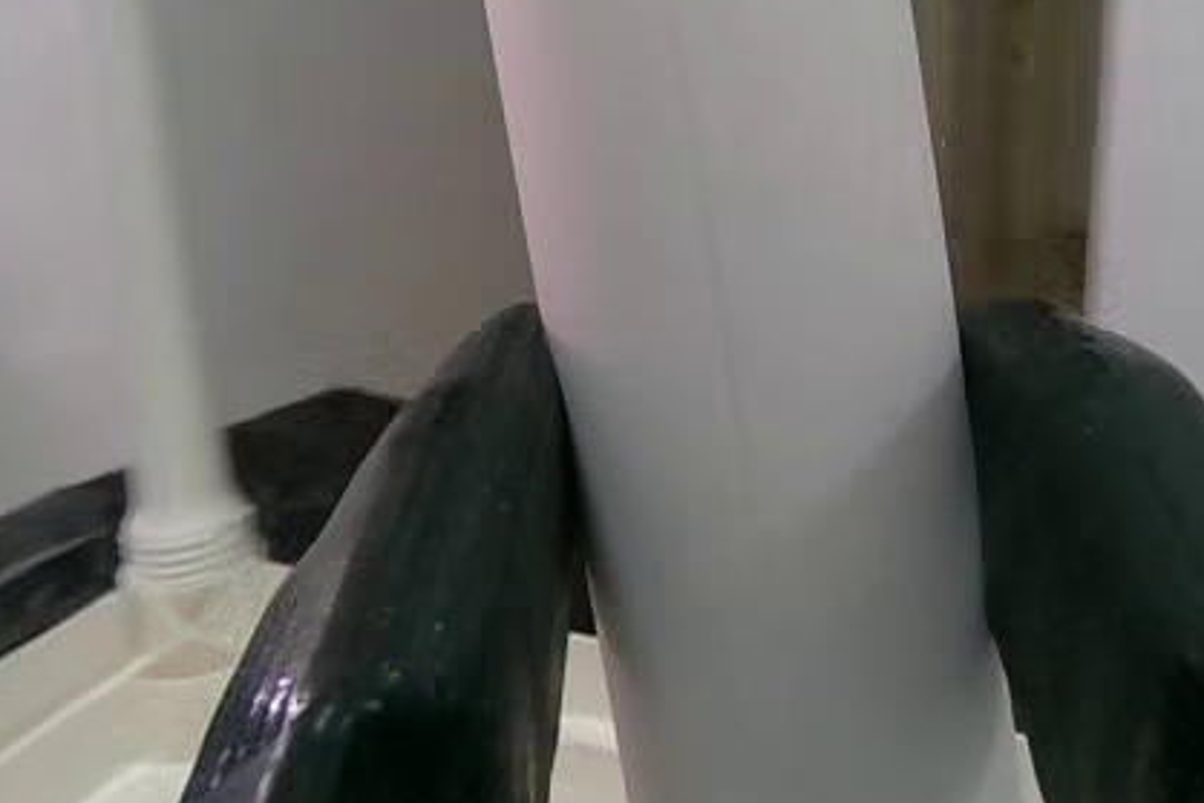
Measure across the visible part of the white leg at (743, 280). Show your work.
Physical size ≈ 2.9 cm
Endpoints: (546, 309), (942, 251)
Size in the image = √((942 - 546)² + (309 - 251)²) = 400 px
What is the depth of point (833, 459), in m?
0.08
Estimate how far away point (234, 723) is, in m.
0.06
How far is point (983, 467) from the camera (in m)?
0.08
